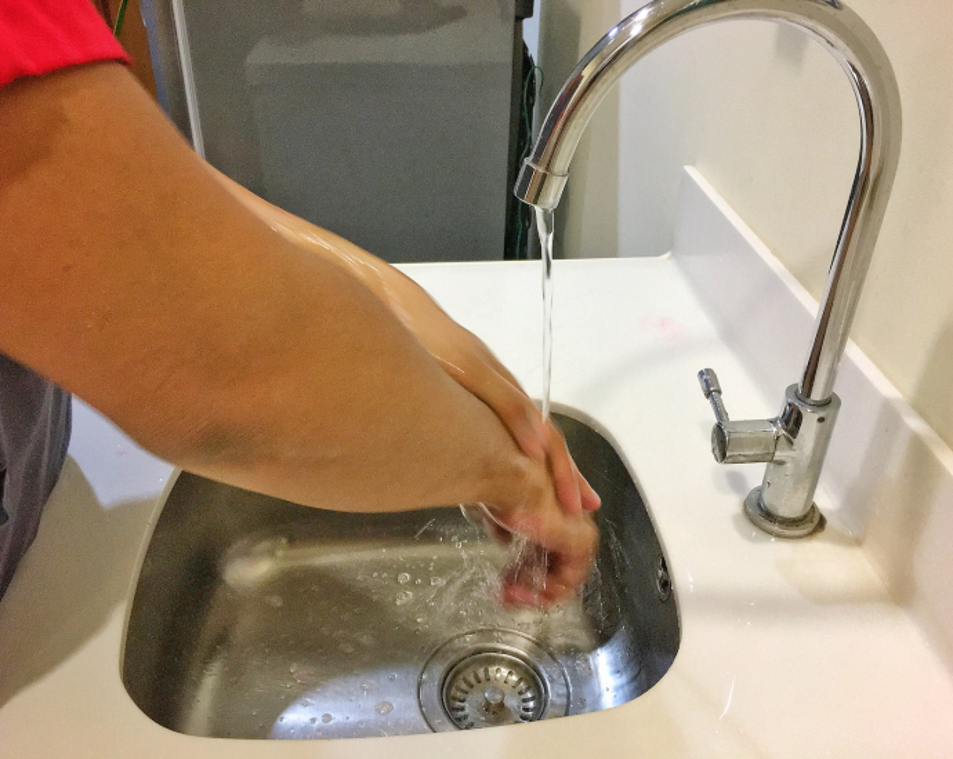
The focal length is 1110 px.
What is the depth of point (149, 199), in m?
0.452
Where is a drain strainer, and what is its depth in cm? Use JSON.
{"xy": [491, 682], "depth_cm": 81.2}
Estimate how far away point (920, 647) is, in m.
0.632
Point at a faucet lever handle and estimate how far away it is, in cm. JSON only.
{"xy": [736, 432], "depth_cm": 66.6}
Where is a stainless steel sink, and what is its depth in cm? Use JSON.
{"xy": [384, 618], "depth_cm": 83.5}
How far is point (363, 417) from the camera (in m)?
0.520
